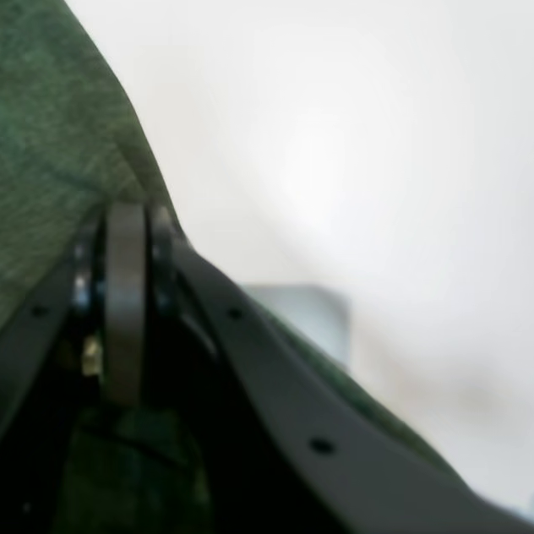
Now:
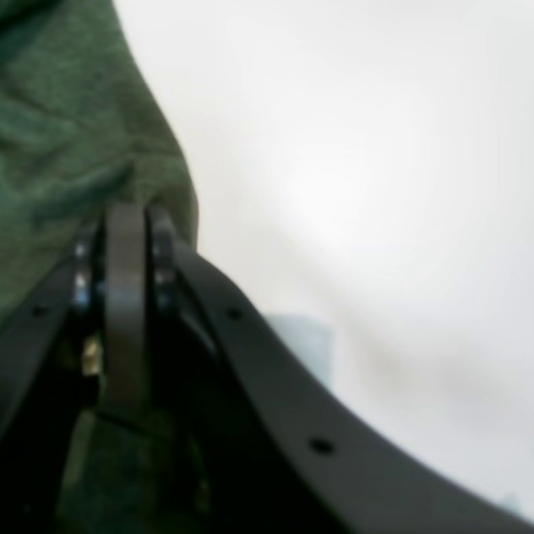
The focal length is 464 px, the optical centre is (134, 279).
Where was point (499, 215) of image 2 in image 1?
[493, 135]
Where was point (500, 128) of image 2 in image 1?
[485, 35]
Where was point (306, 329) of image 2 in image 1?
[289, 284]
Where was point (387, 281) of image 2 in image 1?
[374, 222]
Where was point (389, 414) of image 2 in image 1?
[390, 368]
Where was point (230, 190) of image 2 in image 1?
[189, 137]
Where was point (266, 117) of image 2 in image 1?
[222, 50]
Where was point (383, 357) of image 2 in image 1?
[377, 307]
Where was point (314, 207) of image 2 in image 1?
[285, 146]
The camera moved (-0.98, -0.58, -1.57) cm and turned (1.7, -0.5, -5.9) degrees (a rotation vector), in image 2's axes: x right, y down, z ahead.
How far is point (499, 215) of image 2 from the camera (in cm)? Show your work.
Match in image 1: (493, 135)
Lens distortion: small
Without the rotation = (493, 135) rotated by (-1.7, 0.5, 5.9) degrees = (509, 187)
Shift in y = 187 - 215 = -28 px
Pixels from centre = 187 - 279 = -92 px
Depth = (focal length · move down - pixels from centre · move ahead) / shift = (464 · (-0.58) - (-92) · (-1.57)) / (-28) = (-269.12 - 144.44) / (-28) = -413.56 / (-28) = 14.8 cm
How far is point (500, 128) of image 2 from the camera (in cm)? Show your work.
Match in image 1: (485, 35)
Lens distortion: small
Without the rotation = (485, 35) rotated by (-1.7, 0.5, 5.9) degrees = (509, 88)
Shift in y = 88 - 128 = -40 px
Pixels from centre = 88 - 279 = -191 px
Depth = (focal length · move down - pixels from centre · move ahead) / shift = (464 · (-0.58) - (-191) · (-1.57)) / (-40) = (-269.12 - 299.87) / (-40) = -568.99 / (-40) = 14.2 cm
